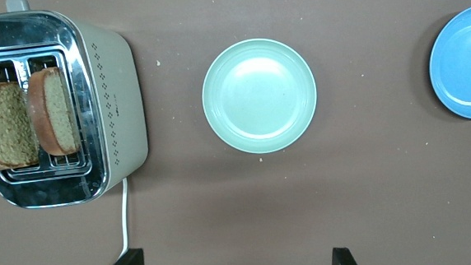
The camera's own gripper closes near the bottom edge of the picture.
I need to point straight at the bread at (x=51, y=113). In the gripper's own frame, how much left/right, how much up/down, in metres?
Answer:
left 0.227 metres, up 0.068 metres
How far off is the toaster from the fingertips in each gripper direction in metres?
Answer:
left 0.261 metres, up 0.156 metres, forward 0.231 metres
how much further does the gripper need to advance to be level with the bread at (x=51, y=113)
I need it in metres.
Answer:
0.202 metres
